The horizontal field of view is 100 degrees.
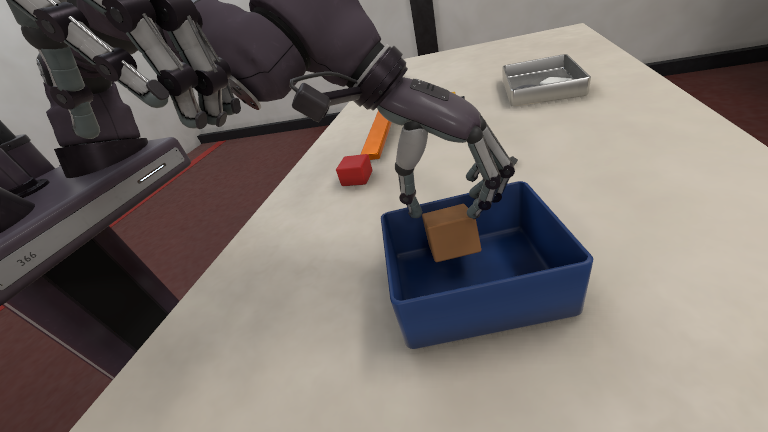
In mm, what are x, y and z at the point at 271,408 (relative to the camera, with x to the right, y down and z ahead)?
(-122, 209, 349)

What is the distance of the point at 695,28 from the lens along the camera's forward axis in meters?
2.355

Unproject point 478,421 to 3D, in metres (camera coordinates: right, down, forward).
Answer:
(0.087, 0.188, 0.295)

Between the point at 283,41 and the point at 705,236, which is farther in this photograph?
the point at 705,236

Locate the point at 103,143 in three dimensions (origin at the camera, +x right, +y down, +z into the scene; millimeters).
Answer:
(-583, -151, 669)

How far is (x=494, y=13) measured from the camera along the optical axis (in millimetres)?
2562

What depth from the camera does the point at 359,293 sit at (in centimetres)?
45.1

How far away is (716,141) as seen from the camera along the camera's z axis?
0.537 metres

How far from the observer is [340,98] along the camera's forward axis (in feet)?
0.925

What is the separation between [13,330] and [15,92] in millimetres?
1798

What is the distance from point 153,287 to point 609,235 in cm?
117.7

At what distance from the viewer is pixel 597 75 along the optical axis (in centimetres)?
87.7

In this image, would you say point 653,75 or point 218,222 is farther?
point 218,222

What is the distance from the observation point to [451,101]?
31.4 centimetres

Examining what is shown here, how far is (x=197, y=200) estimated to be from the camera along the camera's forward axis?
2652 millimetres

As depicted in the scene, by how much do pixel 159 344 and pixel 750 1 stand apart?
3716 millimetres

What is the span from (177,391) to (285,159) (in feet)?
8.899

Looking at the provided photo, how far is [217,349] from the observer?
430 millimetres

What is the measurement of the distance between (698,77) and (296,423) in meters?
3.371

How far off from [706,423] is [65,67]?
0.552m

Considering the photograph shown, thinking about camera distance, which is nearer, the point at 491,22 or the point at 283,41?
the point at 283,41

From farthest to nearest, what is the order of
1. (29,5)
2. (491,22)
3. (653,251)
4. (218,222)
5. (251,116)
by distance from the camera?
1. (251,116)
2. (491,22)
3. (218,222)
4. (653,251)
5. (29,5)

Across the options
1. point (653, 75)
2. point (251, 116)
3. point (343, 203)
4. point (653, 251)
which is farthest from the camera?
point (251, 116)
